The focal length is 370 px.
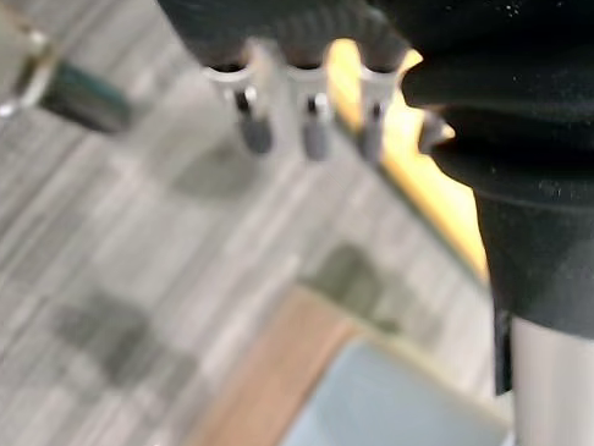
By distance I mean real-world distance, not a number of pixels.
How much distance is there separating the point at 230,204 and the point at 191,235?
0.258ft

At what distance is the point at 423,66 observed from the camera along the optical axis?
68mm

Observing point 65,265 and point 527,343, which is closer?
point 527,343

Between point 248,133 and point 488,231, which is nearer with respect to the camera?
point 488,231

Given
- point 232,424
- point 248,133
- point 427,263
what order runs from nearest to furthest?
point 248,133
point 232,424
point 427,263

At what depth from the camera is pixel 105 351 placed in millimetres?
569

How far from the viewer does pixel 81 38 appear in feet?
1.583

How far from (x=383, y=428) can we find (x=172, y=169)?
45.3 centimetres

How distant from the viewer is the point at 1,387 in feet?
1.678

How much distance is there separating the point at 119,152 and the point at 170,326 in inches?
10.98

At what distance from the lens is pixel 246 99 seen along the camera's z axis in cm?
14.0

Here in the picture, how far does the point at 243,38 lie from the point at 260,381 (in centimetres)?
59.3

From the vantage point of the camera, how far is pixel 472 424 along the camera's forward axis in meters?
0.365

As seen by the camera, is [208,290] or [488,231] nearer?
[488,231]

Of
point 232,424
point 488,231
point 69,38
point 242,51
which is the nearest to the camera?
point 488,231

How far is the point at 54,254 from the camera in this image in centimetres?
51.3

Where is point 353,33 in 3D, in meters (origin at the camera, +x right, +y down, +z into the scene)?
(0.015, -0.051, 0.100)

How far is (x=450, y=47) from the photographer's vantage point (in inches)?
2.39

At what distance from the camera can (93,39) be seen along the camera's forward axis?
0.489 metres

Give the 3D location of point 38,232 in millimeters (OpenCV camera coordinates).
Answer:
(-327, 13, 500)

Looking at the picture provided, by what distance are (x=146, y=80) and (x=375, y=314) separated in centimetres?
66.4

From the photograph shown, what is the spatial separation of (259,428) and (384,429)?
0.216 metres

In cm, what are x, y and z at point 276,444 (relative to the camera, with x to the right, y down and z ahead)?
(-2.8, 31.9, 53.1)
